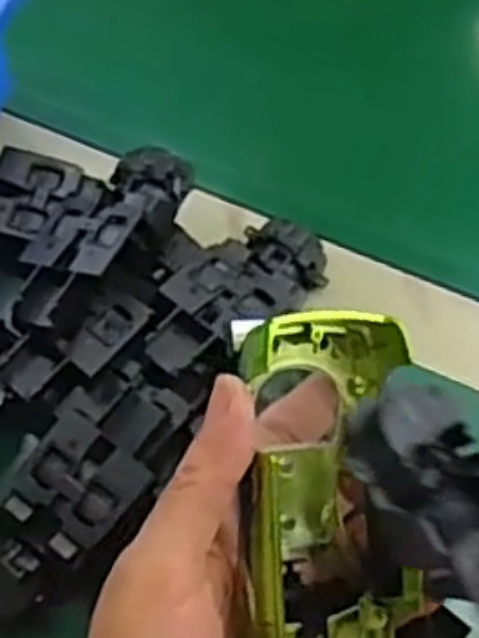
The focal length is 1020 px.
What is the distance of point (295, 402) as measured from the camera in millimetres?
328

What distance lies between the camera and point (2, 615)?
383 mm

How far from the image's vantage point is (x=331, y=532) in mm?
329

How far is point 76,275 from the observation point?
40.2 cm

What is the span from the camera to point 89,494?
0.39 metres

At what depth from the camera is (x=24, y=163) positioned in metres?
0.46

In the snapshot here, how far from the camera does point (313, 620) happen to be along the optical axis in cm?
30.8

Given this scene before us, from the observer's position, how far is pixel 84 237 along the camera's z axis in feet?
1.37

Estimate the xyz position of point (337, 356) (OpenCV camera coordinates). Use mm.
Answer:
(31, 12, 323)

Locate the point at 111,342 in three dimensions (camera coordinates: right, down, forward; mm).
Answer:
(-52, 10, 413)

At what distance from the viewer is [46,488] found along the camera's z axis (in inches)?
15.22

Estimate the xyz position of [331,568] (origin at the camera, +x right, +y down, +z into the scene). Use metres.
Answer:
(0.030, 0.081, 0.329)
